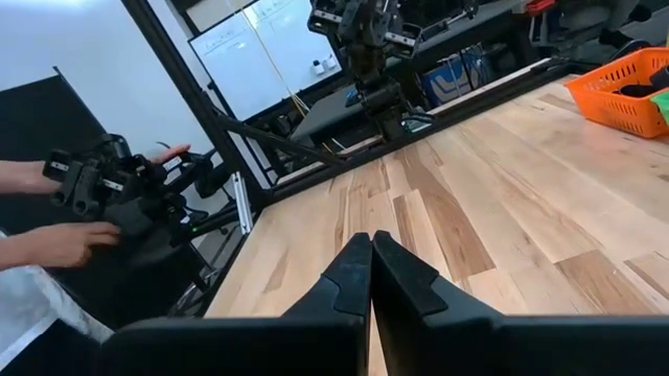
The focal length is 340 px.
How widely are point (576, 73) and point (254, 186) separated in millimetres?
713

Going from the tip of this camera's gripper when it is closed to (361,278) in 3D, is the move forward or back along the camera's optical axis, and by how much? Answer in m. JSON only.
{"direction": "back", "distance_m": 0.036}

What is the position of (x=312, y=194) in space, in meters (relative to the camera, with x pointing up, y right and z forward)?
(-0.012, -0.064, 0.753)

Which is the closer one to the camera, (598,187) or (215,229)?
(598,187)

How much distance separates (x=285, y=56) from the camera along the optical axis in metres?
3.21

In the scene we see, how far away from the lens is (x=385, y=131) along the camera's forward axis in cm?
75.2

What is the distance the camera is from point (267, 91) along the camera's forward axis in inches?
133.23

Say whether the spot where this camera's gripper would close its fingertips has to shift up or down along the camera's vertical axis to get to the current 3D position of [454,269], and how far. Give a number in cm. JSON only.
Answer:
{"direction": "down", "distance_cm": 6.5}

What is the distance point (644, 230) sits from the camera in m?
0.29

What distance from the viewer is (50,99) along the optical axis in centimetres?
240.8

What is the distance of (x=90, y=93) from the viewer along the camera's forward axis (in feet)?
9.24

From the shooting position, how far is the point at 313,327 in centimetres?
3.6

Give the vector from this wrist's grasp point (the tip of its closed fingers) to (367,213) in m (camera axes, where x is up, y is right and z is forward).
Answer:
(-0.021, 0.032, 0.447)

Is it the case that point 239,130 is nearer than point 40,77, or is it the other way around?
point 239,130

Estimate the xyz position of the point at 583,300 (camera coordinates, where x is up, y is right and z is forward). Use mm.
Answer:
(-86, 187, 261)

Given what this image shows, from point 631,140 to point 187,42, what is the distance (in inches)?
143.65

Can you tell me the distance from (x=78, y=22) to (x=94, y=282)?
2.17m

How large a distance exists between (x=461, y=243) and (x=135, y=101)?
11.286ft

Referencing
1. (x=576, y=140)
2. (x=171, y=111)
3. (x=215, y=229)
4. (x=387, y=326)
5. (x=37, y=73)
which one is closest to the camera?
(x=387, y=326)

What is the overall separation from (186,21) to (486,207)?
146.53 inches

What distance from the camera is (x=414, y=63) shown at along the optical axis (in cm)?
99.4

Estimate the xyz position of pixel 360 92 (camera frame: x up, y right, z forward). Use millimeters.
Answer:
(203, 40, 715)

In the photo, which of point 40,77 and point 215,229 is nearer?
point 215,229

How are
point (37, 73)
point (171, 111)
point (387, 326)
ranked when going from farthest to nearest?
point (171, 111)
point (37, 73)
point (387, 326)

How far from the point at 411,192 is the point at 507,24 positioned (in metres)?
0.70

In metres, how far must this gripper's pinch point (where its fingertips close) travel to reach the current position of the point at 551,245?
0.29

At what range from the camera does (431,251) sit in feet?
1.31
